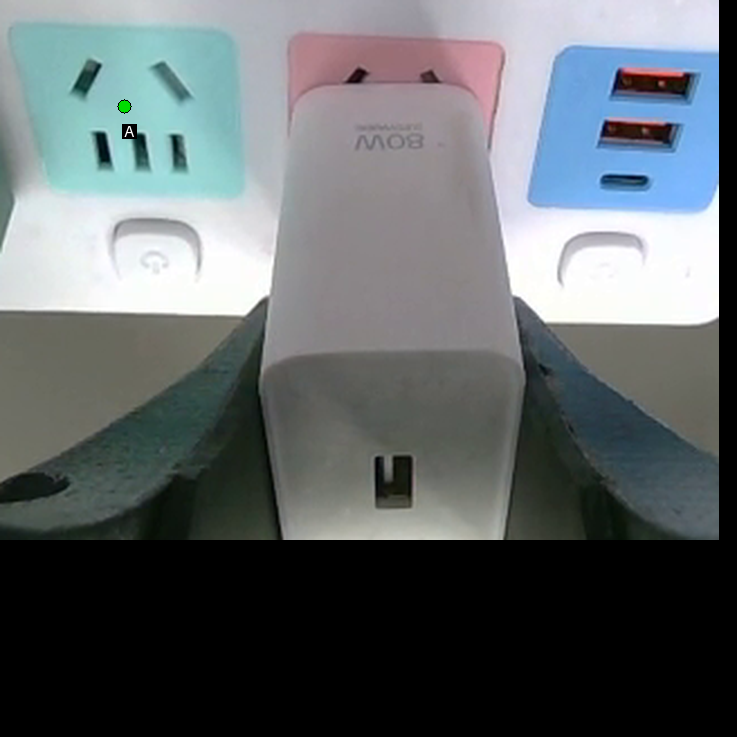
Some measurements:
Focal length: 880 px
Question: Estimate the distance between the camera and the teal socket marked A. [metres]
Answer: 0.132 m.

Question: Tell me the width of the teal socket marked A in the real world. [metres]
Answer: 0.032 m.

